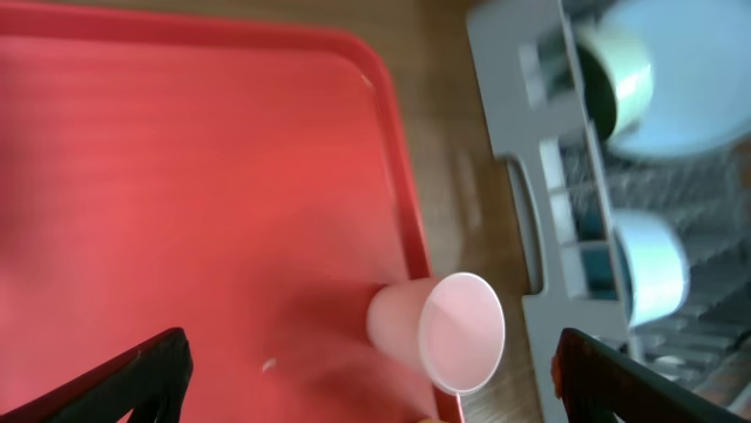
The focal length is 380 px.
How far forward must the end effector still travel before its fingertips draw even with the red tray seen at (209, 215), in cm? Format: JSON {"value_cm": 16.0}
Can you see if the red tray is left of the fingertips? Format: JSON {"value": true}
